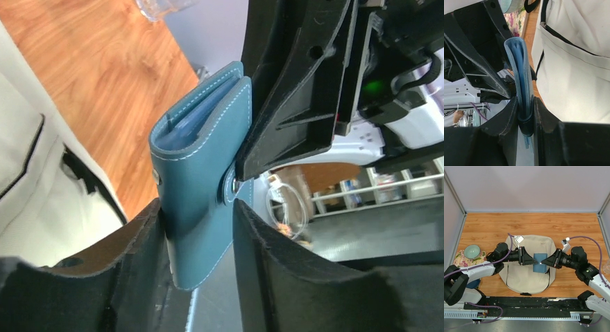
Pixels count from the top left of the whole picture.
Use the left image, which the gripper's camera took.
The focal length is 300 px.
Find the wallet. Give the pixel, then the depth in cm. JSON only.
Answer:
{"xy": [200, 173], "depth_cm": 11.9}

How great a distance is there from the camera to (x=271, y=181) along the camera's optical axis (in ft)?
3.207

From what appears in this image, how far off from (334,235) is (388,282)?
4.373 meters

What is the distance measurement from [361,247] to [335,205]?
62.4 cm

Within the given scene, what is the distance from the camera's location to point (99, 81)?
1.242ft

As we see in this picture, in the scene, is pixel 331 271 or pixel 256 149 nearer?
pixel 331 271

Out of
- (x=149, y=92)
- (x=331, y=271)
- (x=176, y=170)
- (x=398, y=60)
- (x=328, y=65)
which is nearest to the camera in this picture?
(x=331, y=271)

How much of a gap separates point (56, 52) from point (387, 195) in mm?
4410

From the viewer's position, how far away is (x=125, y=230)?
0.318ft

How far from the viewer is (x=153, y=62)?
1.680 feet

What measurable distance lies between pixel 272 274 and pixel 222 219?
93 mm

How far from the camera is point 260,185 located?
0.879 meters

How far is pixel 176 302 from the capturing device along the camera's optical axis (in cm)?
39.3

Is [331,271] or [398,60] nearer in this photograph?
[331,271]

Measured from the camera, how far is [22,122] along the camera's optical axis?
0.185 meters

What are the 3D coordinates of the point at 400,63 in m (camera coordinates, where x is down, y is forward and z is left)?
(-0.091, 0.274, -0.156)

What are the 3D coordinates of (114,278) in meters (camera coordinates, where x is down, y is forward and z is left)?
(0.023, 0.059, 0.022)

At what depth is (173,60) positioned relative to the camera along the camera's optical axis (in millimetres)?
581
